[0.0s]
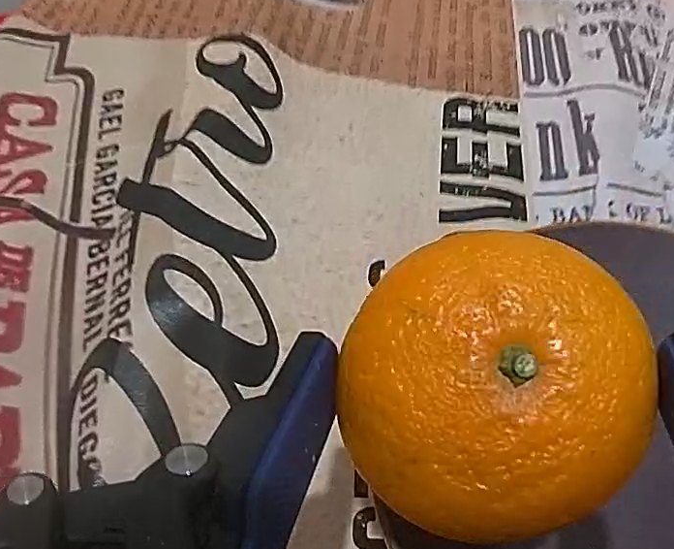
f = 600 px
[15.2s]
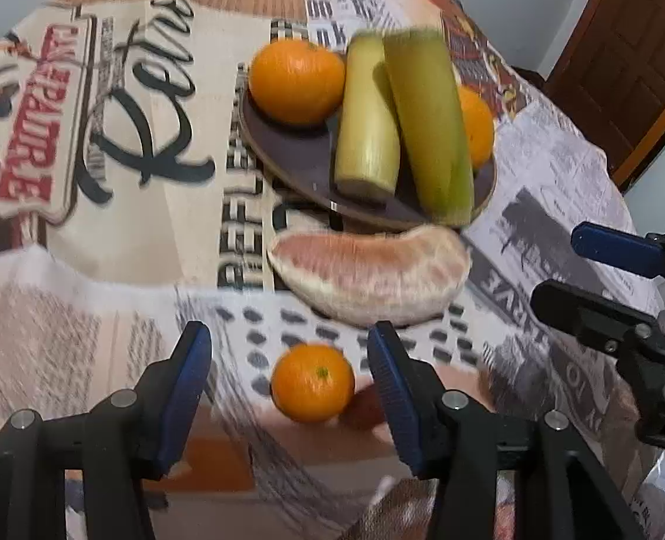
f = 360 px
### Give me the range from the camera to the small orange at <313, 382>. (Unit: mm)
The camera is 135 millimetres from the small orange at <313, 382>.

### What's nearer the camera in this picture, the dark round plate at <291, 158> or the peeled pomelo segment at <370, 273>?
The peeled pomelo segment is closest.

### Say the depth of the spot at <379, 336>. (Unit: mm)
The spot at <379, 336> sits about 112 millimetres away.

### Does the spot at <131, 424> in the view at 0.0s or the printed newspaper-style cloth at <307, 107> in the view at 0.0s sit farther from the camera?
I'd go with the printed newspaper-style cloth at <307, 107> in the view at 0.0s.

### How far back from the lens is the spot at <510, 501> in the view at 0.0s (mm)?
The spot at <510, 501> in the view at 0.0s sits about 97 millimetres away.

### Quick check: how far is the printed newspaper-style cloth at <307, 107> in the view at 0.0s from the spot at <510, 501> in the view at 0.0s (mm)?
Around 239 millimetres, point to point.

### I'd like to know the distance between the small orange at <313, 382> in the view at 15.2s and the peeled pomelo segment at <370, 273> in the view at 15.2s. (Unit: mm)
About 59 millimetres.

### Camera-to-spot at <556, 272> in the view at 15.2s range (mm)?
Depth: 238 millimetres.

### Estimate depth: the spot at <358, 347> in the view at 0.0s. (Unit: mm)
115 millimetres from the camera.

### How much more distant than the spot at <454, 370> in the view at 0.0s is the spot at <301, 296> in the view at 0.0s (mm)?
Looks like 136 millimetres.

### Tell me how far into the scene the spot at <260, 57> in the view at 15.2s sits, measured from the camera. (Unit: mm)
The camera is 199 millimetres from the spot at <260, 57> in the view at 15.2s.

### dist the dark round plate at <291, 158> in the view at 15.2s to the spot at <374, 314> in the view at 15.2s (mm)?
~111 millimetres

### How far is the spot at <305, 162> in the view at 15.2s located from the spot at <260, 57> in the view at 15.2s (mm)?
My estimate is 76 millimetres.

